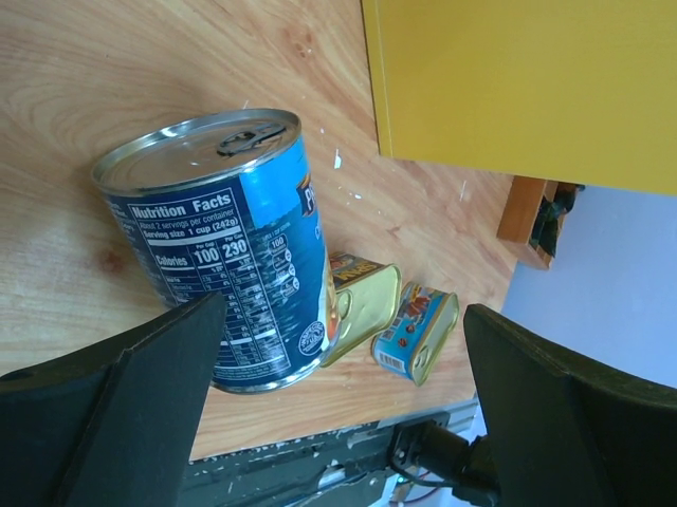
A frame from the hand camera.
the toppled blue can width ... 7.4 centimetres
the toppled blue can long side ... 13.4 centimetres
